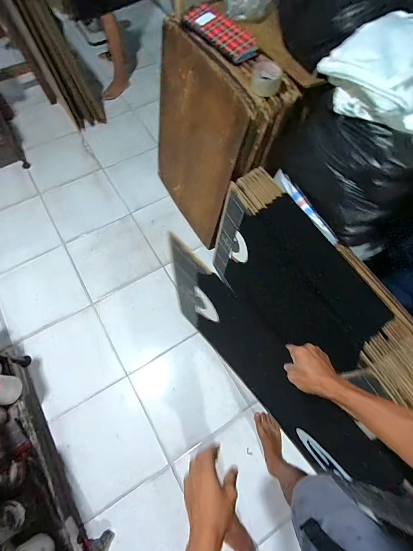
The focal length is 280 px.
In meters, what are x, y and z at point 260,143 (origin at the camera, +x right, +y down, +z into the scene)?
(0.193, -0.469, 1.012)

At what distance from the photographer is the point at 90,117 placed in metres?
2.043

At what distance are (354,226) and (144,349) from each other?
3.473ft

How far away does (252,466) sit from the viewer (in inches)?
46.56

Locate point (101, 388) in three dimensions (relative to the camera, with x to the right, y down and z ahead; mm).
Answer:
(-484, 519, 1308)

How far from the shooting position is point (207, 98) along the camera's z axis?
41.40 inches

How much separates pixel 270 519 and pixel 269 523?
1.4 centimetres

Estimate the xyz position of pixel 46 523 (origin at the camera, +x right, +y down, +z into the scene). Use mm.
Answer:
(-537, 831, 953)

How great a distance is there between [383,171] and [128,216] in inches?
51.63

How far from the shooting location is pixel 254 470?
118.0 cm

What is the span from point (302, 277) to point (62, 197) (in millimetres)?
1515

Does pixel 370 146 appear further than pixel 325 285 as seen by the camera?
No

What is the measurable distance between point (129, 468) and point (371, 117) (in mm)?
1495

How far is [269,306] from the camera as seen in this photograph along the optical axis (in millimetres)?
1054

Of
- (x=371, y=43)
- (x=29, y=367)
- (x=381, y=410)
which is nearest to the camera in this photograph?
(x=381, y=410)

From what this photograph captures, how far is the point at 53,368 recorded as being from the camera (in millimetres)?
1324

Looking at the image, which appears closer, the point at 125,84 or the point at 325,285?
the point at 325,285

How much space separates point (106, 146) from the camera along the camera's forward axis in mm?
1989

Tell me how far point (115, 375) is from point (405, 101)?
4.617 ft

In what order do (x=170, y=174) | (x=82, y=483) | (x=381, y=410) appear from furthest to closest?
(x=170, y=174) → (x=82, y=483) → (x=381, y=410)

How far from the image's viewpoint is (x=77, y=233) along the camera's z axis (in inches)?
67.57

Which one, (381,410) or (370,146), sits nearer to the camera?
(381,410)

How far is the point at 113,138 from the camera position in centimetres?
205.0
